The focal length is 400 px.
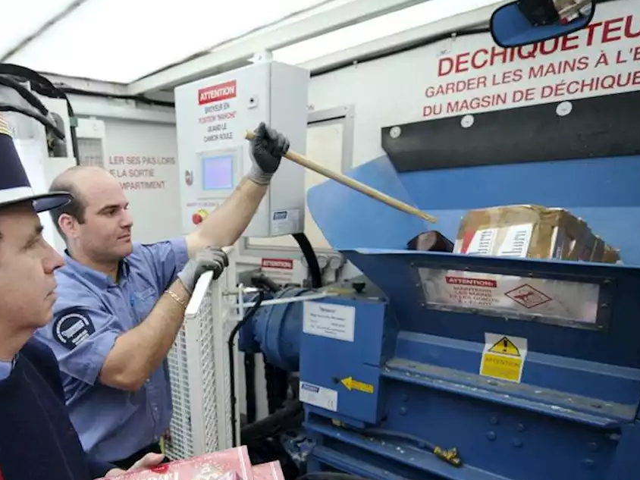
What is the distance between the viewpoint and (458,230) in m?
1.40

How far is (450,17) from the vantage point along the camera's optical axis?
5.73 feet

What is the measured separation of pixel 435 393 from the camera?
138 cm

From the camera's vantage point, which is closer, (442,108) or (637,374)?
(637,374)

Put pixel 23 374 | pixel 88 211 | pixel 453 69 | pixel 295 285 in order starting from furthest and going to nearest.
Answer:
1. pixel 295 285
2. pixel 453 69
3. pixel 88 211
4. pixel 23 374

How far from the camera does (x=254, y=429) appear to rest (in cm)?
204

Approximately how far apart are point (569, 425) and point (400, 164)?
3.49 ft

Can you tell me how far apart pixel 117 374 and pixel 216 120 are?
1.13 metres

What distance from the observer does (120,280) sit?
4.18ft

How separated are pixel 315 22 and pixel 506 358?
1405 mm

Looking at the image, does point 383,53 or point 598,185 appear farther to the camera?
point 383,53

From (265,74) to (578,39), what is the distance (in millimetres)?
1139

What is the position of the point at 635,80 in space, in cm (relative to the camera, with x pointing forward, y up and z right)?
(154, 55, 106)

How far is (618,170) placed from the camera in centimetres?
145

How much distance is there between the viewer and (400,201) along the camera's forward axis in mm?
1680

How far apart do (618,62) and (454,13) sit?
2.03 ft

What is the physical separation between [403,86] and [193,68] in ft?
3.45

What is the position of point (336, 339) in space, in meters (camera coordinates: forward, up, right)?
(1.45, -0.35, 0.05)

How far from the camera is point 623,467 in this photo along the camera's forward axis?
1.13m

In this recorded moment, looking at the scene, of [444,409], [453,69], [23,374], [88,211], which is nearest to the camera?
[23,374]

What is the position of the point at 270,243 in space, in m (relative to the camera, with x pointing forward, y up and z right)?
(2.43, -0.02, -0.31)

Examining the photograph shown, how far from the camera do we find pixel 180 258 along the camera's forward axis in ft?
4.87

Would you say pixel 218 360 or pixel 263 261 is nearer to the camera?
pixel 218 360
